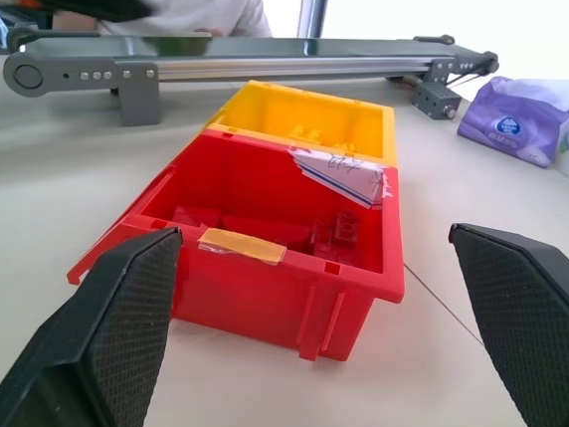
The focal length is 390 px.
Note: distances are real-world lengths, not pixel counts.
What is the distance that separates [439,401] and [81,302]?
21.6 cm

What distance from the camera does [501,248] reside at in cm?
8.1

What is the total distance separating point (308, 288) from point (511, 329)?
4.87 inches

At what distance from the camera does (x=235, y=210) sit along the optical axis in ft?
0.981

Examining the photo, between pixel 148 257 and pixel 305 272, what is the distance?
4.48 inches

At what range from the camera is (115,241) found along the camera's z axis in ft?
0.682

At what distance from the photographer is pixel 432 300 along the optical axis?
28.1 centimetres

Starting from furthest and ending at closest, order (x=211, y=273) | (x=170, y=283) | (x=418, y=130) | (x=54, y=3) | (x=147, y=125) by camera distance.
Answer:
(x=418, y=130) > (x=147, y=125) > (x=54, y=3) > (x=211, y=273) > (x=170, y=283)

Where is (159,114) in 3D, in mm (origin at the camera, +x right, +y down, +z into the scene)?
(-143, -113, 449)

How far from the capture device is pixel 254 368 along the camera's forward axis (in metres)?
0.222

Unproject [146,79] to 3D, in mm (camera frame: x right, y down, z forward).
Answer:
(-148, -144, 420)

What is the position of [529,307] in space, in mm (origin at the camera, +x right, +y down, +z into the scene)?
(45, 17, 72)

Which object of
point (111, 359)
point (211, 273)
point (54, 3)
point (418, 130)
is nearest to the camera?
point (111, 359)

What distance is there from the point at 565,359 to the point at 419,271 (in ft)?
0.818

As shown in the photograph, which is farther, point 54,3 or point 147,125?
point 147,125

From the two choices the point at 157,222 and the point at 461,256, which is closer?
the point at 461,256

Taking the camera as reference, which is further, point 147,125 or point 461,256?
point 147,125

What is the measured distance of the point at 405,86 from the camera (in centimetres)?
69.9

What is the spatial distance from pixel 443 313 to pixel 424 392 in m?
0.067

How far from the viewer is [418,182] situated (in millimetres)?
433

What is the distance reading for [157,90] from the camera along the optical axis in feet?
1.416

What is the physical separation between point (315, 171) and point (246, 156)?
0.164 feet

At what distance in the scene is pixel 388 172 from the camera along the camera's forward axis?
26.7cm
